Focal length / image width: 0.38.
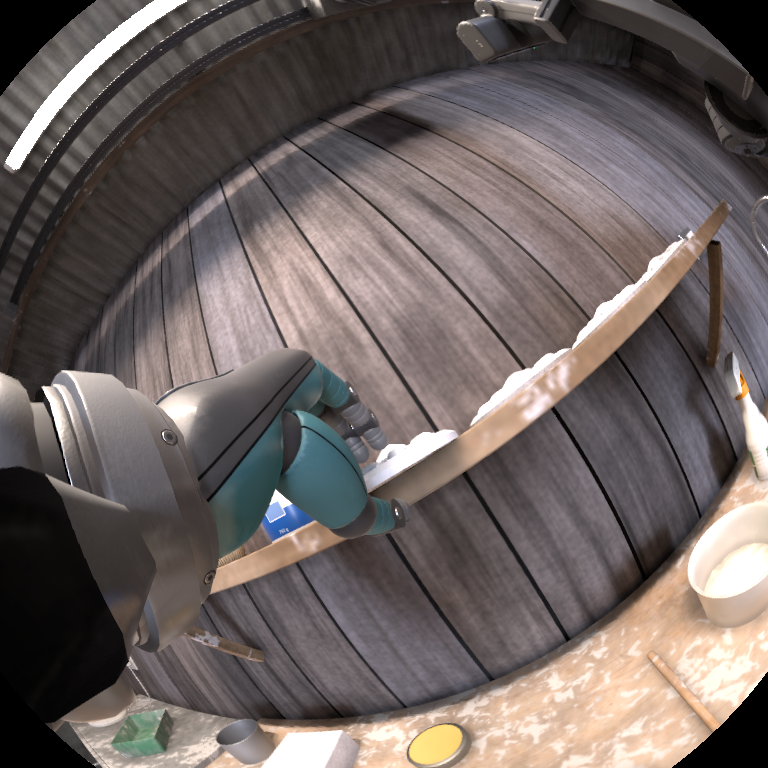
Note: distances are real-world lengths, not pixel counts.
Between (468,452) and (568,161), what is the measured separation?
0.834 metres

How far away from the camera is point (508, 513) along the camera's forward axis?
0.374 m

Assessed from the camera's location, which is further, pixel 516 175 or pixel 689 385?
pixel 516 175

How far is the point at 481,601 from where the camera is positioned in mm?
345

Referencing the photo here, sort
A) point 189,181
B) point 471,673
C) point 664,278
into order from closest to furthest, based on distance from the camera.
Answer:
point 664,278 < point 471,673 < point 189,181

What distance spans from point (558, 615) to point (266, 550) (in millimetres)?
460

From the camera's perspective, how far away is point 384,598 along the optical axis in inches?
14.94

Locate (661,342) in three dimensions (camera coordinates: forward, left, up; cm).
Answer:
(36.2, -52.3, 7.8)

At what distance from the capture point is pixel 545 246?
461 mm

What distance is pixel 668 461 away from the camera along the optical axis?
0.314m

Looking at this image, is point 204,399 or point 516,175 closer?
point 204,399

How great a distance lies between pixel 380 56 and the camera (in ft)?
2.131

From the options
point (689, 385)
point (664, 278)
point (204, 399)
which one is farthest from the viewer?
point (689, 385)

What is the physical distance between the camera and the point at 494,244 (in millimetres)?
486

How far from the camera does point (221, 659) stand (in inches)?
15.44

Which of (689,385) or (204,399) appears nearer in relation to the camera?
(204,399)

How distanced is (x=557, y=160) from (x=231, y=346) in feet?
3.117

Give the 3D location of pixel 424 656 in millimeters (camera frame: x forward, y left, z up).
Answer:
(333, -69, -463)

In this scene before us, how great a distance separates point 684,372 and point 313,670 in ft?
3.030

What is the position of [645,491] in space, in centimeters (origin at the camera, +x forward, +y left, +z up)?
(31.7, -43.5, -17.9)

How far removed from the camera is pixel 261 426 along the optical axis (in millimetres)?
71

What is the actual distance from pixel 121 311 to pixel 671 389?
66.08 inches

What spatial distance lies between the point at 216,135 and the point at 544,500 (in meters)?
1.487
